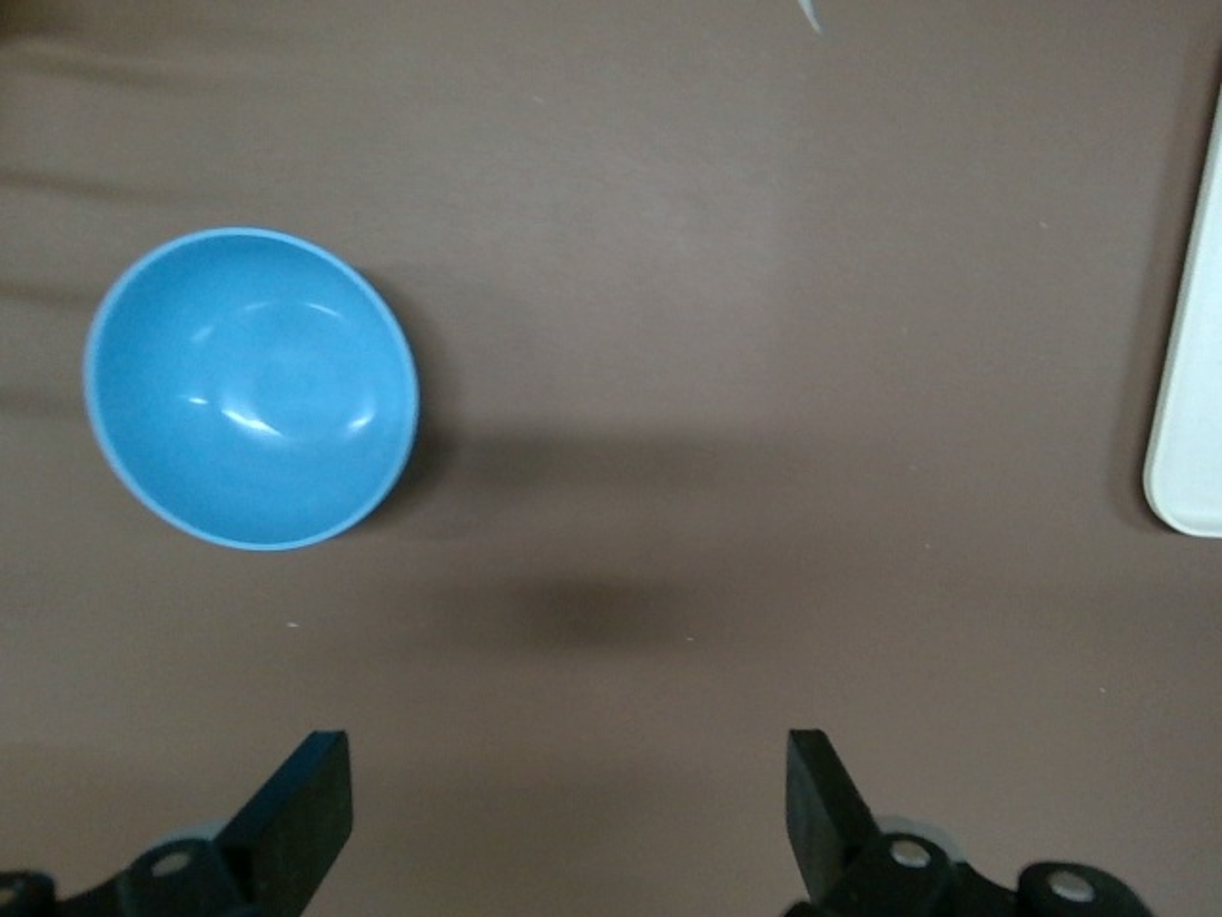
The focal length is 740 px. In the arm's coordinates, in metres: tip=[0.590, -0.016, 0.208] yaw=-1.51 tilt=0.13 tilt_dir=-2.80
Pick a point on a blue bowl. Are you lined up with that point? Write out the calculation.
Blue bowl: pixel (252, 392)
Spot straight below the gripper: (581, 499)
Gap right in the image: about -0.154 m
Gap up in the image: about 0.059 m
Image right, in the arm's axes = (cos(yaw), sin(yaw)) = (cos(-1.51), sin(-1.51)) = (0.061, -0.998)
Image up, in the arm's axes = (-sin(yaw), cos(yaw)) = (0.998, 0.061)
Move = gap right * image right + gap up * image up = -0.154 * (0.061, -0.998) + 0.059 * (0.998, 0.061) = (0.049, 0.157) m
Target = tip + move = (0.590, -0.016) + (0.049, 0.157) = (0.639, 0.141) m
Length of the move = sqrt(0.049^2 + 0.157^2) = 0.164 m
Lined up (within 0.02 m)? 0.164 >= 0.02, so no
